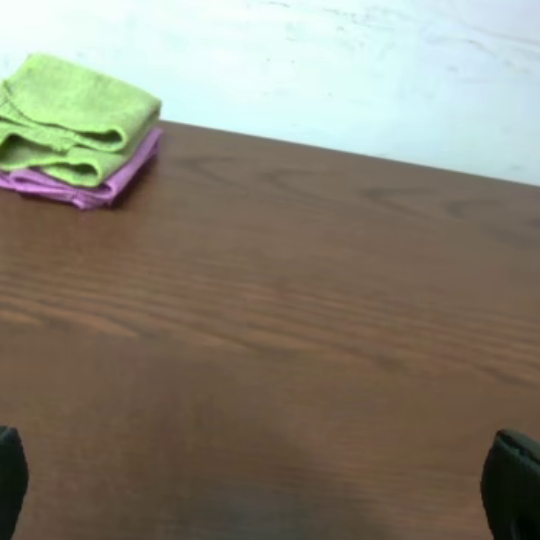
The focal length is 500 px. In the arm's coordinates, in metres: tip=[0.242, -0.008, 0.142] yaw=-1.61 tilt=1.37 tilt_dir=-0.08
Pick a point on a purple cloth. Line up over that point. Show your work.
Purple cloth: at (33, 182)
Spot straight below the gripper: below the image
Offset right in the image ≈ -0.156 m
Offset up in the image ≈ 0.313 m
Image right, in the arm's axes = (cos(yaw), sin(yaw)) = (cos(-1.61), sin(-1.61)) = (-0.039, -0.999)
Image up, in the arm's axes = (-sin(yaw), cos(yaw)) = (0.999, -0.039)
Move = offset right * image right + offset up * image up = -0.156 * (-0.039, -0.999) + 0.313 * (0.999, -0.039) = (0.319, 0.144) m
New position = tip + move = (0.242, -0.008) + (0.319, 0.144) = (0.561, 0.136) m
Distance to move = sqrt(0.319^2 + 0.144^2) = 0.350 m
Lined up before moving (within 0.02 m)? 0.350 >= 0.02, so no
